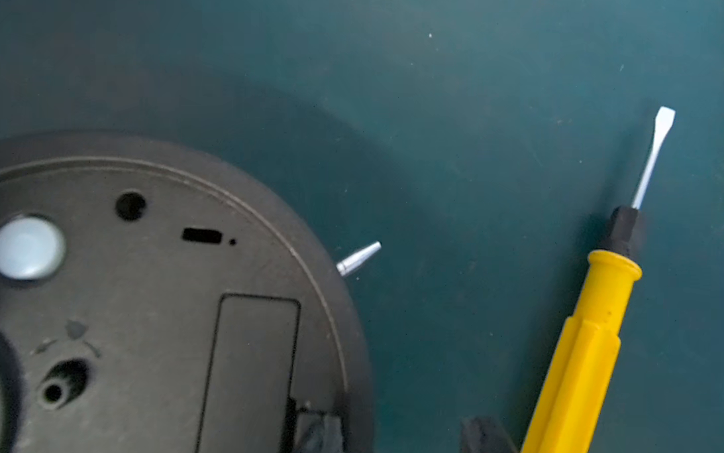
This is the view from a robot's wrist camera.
(1) How far apart, point to point, are the screwdriver near 583,359 and the surface at 574,260? No need to be exact.
Solution: Roughly 4 cm.
(2) What is the true 3D distance from the surface at 614,112 to the surface at 16,388? No need to be exact.
Solution: Roughly 22 cm.
(3) Work out how far the screwdriver near 583,359 is from the camera's viewpoint. No need to be exact.
Solution: Roughly 16 cm.
(4) Work out how far the surface at 633,156 is from the camera's viewpoint. No need to be exact.
Solution: Roughly 19 cm.
(5) How far away does the surface at 306,130 sit from the point where this was shot? No need to be exact.
Solution: Roughly 17 cm.
(6) Give the depth of the surface at 574,260 relative to the camera. No need to be exact.
Solution: Roughly 18 cm.
(7) Which is farther from the spot the photo was taken from, the surface at 614,112 or the surface at 16,388?
Solution: The surface at 614,112.
(8) Tell me the distance between the camera and the surface at 238,59. No need to be exact.
Solution: Roughly 17 cm.
